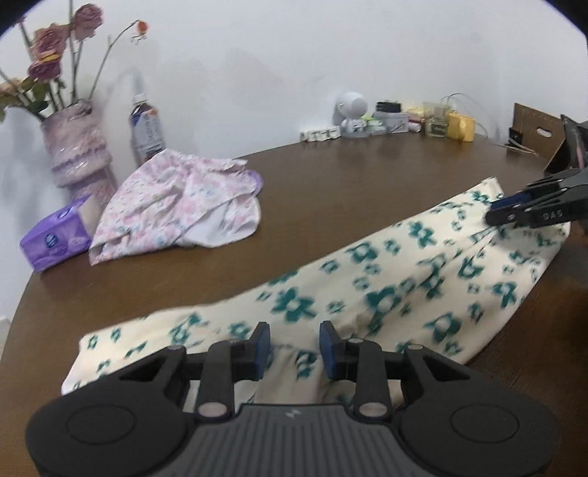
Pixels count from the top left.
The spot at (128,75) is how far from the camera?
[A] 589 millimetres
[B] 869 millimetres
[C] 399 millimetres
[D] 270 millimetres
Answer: [C]
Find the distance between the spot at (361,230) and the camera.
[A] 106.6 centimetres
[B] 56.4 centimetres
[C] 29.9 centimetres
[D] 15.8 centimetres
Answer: [C]
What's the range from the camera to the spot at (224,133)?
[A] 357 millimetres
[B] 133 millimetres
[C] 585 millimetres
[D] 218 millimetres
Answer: [C]
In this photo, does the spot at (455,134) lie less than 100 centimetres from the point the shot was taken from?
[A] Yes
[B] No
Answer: [A]
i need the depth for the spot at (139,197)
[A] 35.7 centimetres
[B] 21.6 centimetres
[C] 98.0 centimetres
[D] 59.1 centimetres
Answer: [A]
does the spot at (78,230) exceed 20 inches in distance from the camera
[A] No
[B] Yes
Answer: [A]
